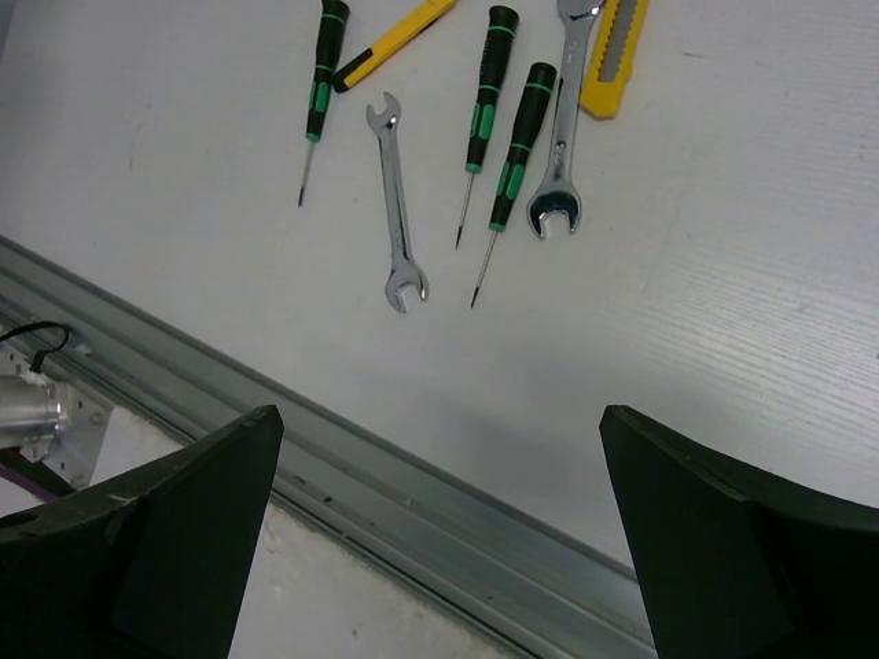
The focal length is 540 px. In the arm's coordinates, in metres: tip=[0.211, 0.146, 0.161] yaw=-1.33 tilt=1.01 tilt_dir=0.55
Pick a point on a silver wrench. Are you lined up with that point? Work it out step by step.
Silver wrench: pixel (407, 273)
Spot straight below the gripper: (577, 399)
Gap right in the picture: about -0.106 m
Gap up in the picture: about 0.081 m
Picture right, in the arm's axes = (cos(yaw), sin(yaw)) = (cos(-1.33), sin(-1.33)) = (0.238, -0.971)
Picture up, in the arm's axes = (-sin(yaw), cos(yaw)) = (0.971, 0.238)
Move = gap right * picture right + gap up * picture up = -0.106 * (0.238, -0.971) + 0.081 * (0.971, 0.238) = (0.053, 0.122) m
New position = tip + move = (0.211, 0.146) + (0.053, 0.122) = (0.264, 0.268) m
Length of the move = sqrt(0.053^2 + 0.122^2) = 0.133 m
Lined up (within 0.02 m)? 0.133 >= 0.02, so no
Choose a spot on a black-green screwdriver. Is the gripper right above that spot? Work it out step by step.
Black-green screwdriver: pixel (541, 76)
Spot straight below the gripper: (577, 399)
Gap right in the picture: about -0.011 m
Gap up in the picture: about 0.187 m
Picture right, in the arm's axes = (cos(yaw), sin(yaw)) = (cos(-1.33), sin(-1.33)) = (0.238, -0.971)
Picture up, in the arm's axes = (-sin(yaw), cos(yaw)) = (0.971, 0.238)
Move = gap right * picture right + gap up * picture up = -0.011 * (0.238, -0.971) + 0.187 * (0.971, 0.238) = (0.179, 0.055) m
New position = tip + move = (0.211, 0.146) + (0.179, 0.055) = (0.390, 0.201) m
Length of the move = sqrt(0.179^2 + 0.055^2) = 0.187 m
Lined up (within 0.02 m)? 0.187 >= 0.02, so no
